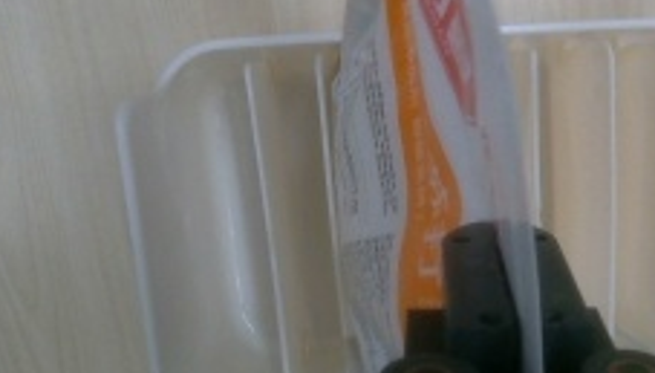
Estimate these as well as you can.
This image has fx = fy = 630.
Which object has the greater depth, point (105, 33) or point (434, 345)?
point (105, 33)
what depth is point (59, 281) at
about 0.297 m
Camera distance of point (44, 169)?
about 0.290 m
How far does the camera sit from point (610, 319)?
about 0.290 m
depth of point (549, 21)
about 0.277 m
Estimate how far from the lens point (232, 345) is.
about 0.296 m
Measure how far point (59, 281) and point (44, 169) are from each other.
about 0.050 m
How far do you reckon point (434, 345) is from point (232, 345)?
about 0.226 m
